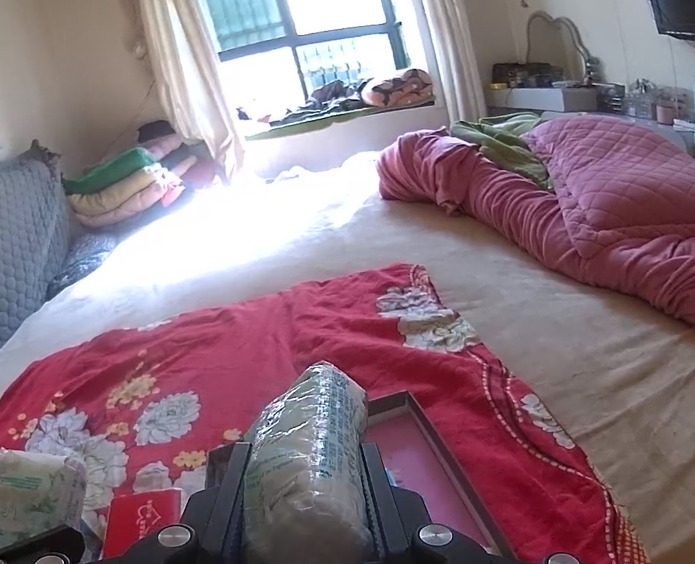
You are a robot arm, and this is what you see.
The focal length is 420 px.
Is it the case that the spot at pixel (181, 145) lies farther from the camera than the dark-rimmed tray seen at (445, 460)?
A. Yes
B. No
A
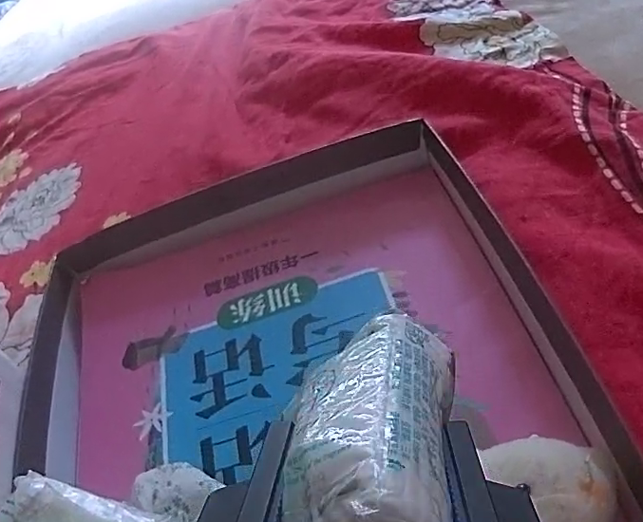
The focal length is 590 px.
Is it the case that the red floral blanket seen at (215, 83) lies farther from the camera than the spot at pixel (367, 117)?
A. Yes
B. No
A
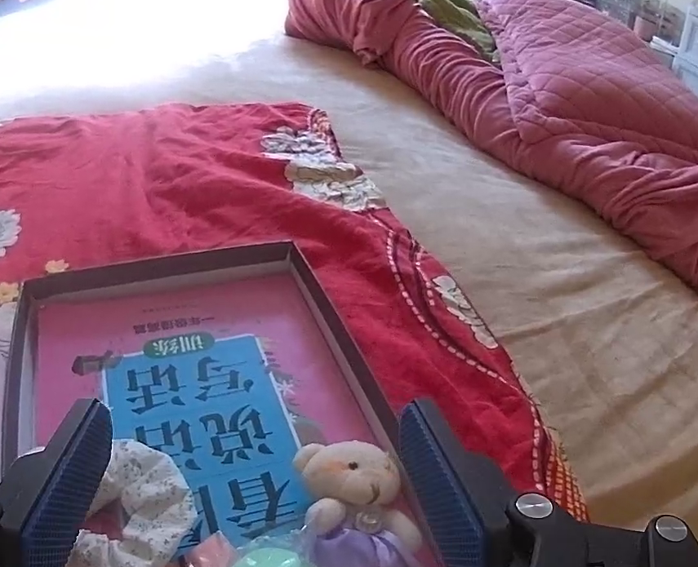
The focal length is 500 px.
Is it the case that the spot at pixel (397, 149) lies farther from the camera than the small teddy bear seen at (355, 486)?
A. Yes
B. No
A
